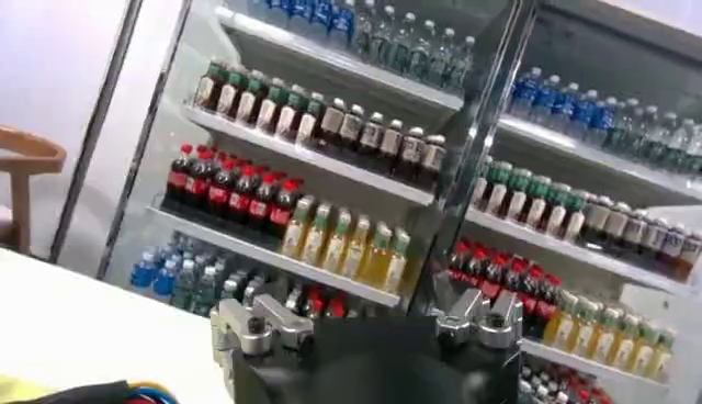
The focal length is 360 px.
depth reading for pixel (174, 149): 5.8 feet
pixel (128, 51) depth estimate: 5.7 feet
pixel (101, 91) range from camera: 5.7 feet
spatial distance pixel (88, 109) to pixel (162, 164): 1.5 feet
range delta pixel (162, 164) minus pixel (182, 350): 4.5 feet
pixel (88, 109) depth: 5.8 feet
